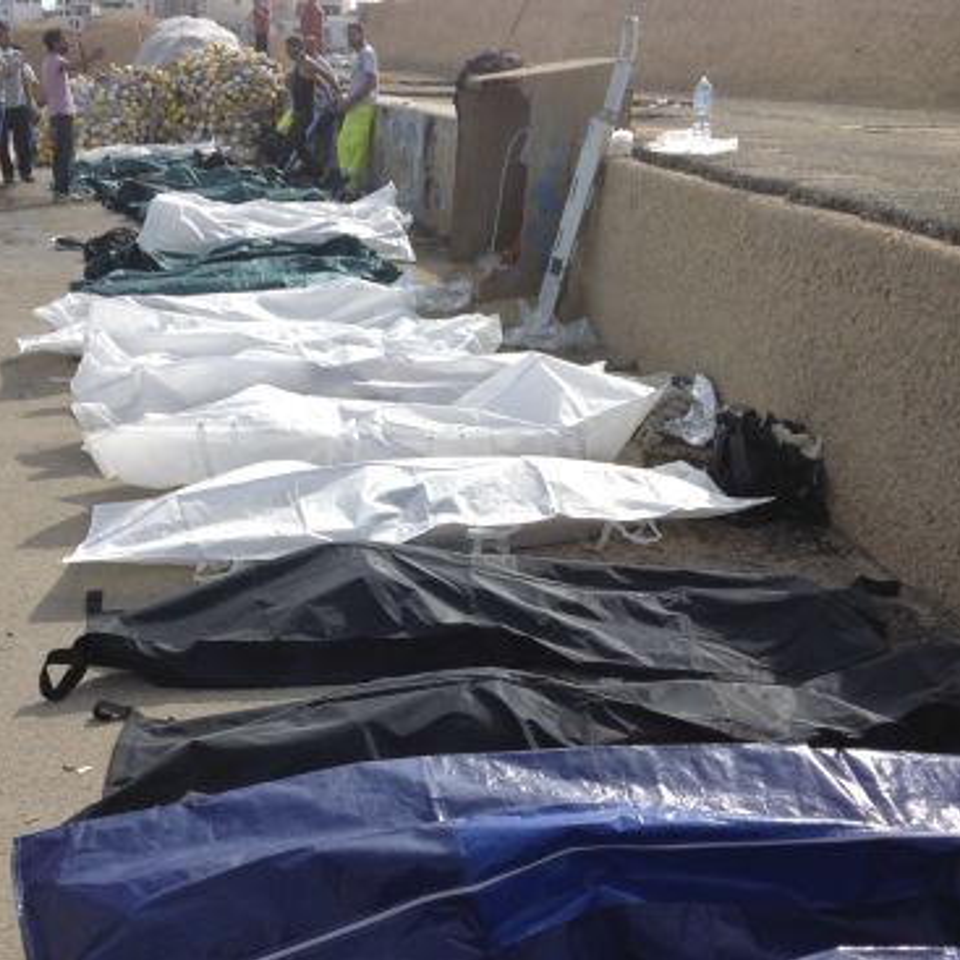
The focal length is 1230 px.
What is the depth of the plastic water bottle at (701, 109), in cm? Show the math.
Opposite edges: (704, 75), (700, 134)
Actual span ≈ 38.0 cm
Span in the image = √((704 − 700)² + (134 − 75)²) = 59 px
Distance from the camera = focal length × actual span ÷ span in the image = 1230 × 38.0 ÷ 59 = 792.2 cm
